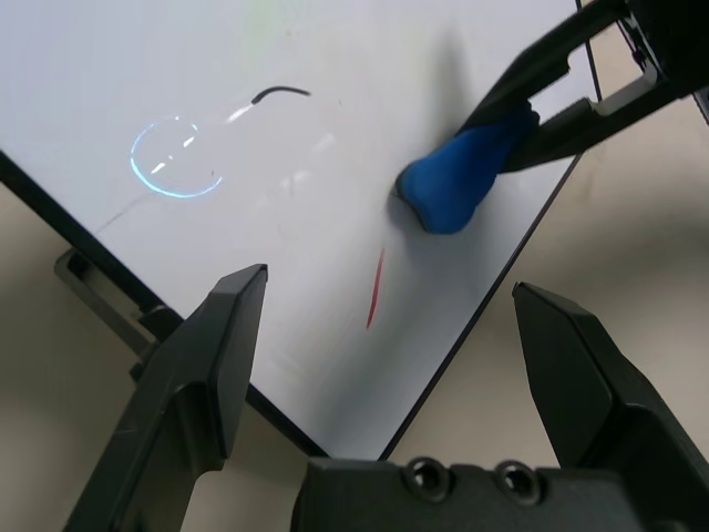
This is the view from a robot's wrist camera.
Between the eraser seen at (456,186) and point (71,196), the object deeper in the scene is the eraser seen at (456,186).
